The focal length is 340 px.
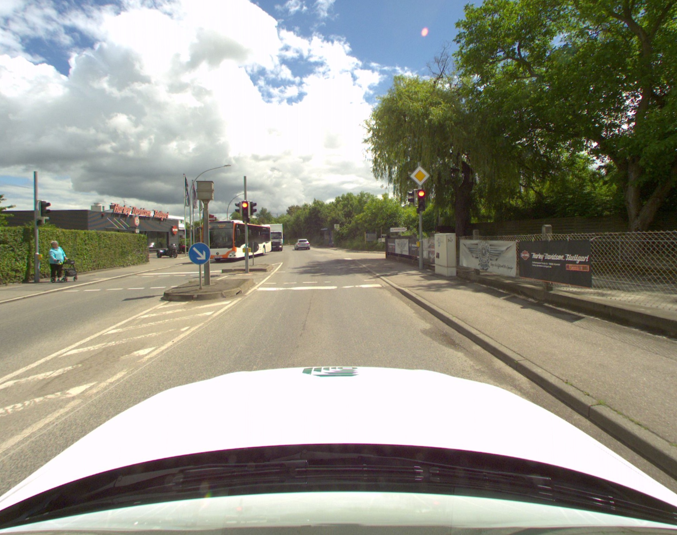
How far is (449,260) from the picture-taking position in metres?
11.0

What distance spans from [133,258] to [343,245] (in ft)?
103

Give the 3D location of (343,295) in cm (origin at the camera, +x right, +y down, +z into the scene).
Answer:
(11, 70, 892)

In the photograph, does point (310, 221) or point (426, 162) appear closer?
point (426, 162)

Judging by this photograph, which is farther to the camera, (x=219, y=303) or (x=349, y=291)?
(x=349, y=291)

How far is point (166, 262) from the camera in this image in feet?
82.5

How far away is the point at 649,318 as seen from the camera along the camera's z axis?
4.82 meters

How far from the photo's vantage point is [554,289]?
6921mm

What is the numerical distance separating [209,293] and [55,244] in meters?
8.73

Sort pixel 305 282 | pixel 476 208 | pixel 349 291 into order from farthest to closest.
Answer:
pixel 476 208
pixel 305 282
pixel 349 291

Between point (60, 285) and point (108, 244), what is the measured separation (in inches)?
239

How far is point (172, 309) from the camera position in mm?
7484

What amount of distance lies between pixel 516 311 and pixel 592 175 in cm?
1900

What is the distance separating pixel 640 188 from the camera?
47.6 feet

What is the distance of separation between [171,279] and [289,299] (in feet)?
25.4

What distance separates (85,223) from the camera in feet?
92.4

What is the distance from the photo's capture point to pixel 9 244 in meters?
11.5

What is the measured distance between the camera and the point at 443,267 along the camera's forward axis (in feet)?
36.8

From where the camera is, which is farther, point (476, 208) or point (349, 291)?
point (476, 208)

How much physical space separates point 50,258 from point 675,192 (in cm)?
2590

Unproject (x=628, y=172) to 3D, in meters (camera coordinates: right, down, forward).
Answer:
(12.27, -4.03, 14.57)

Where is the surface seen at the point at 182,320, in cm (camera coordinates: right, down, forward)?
(-294, 97, 632)

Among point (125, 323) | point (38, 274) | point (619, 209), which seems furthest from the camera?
point (619, 209)
